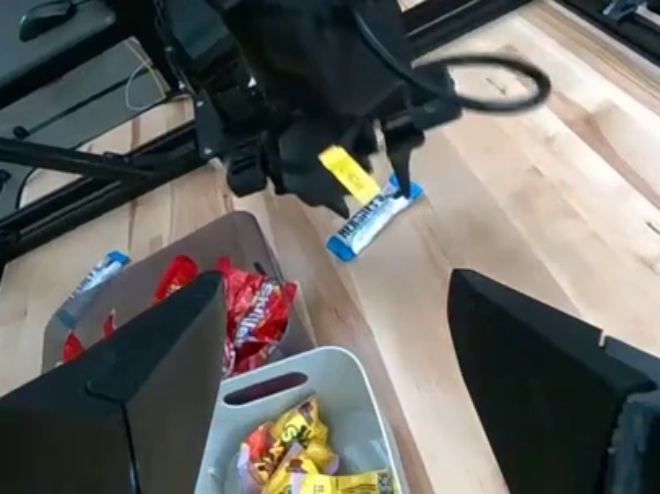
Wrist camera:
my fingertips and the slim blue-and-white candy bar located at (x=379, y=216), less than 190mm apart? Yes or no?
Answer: No
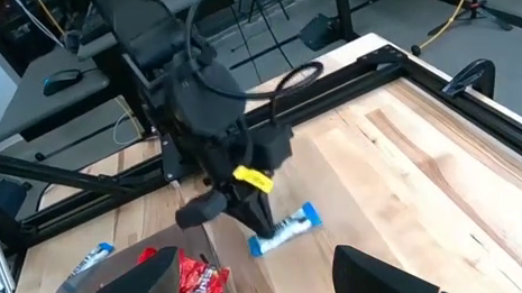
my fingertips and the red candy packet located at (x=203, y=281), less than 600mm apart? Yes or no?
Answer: Yes
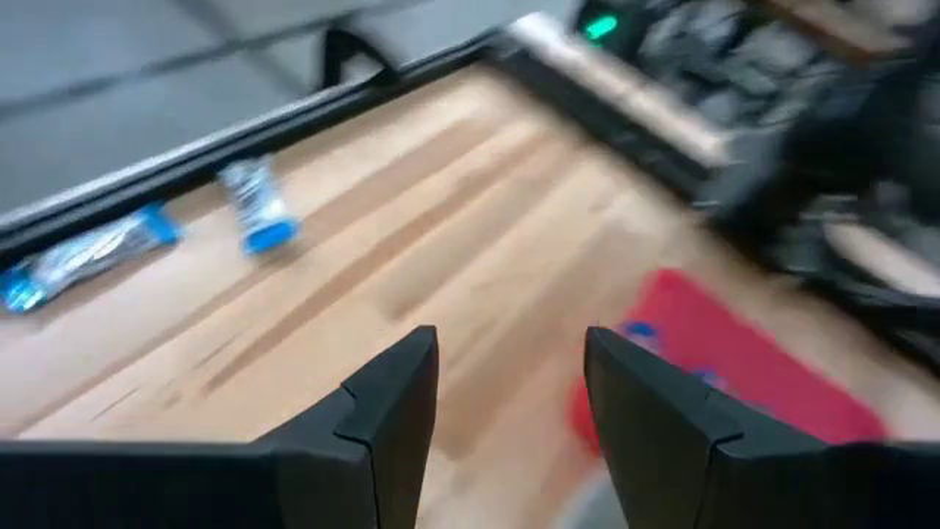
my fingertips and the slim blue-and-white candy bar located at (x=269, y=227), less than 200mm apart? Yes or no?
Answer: No
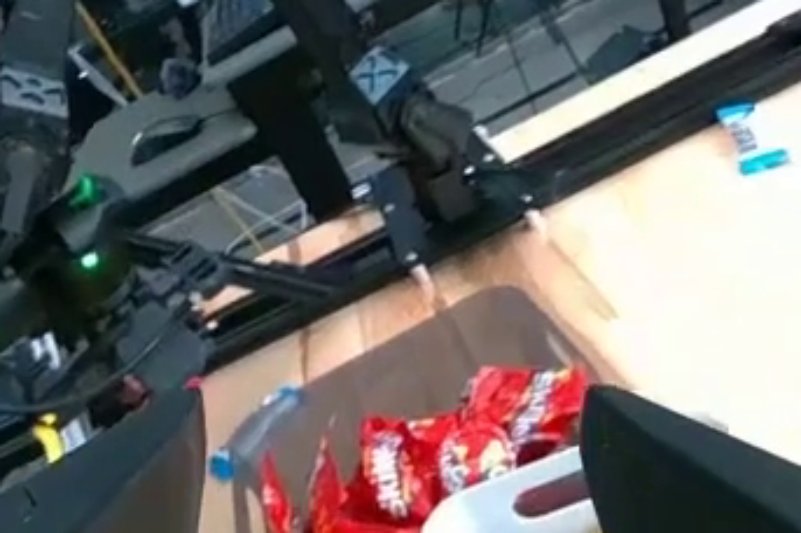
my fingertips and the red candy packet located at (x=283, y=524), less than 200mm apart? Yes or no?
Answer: No
